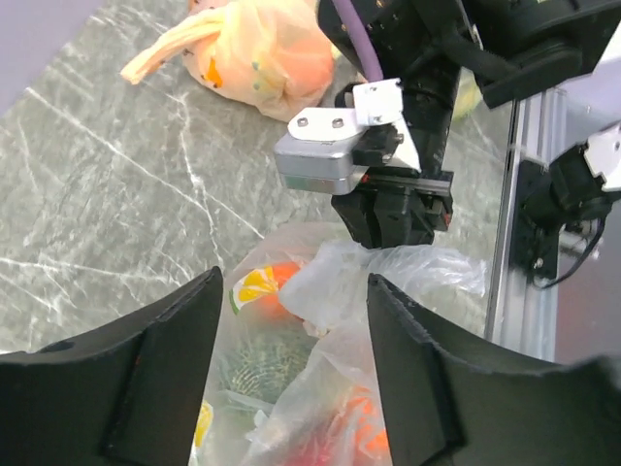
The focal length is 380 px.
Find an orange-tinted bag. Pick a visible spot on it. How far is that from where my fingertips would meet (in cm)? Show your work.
Where the fingertips would meet: pixel (294, 280), depth ≈ 14.9 cm
Orange-tinted bag: pixel (262, 58), depth ≈ 47.2 cm
Forward = object depth - fingertip depth = 47.2 - 14.9 = 32.3 cm
Right of the fingertips ≈ -5.2 cm
Down from the fingertips ≈ -23.8 cm
Total distance = √(forward² + right² + down²) = √(32.3² + (-5.2)² + (-23.8)²) = 40.5 cm
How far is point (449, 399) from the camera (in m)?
0.064
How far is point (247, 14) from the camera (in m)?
0.479
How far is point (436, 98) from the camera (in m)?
0.251
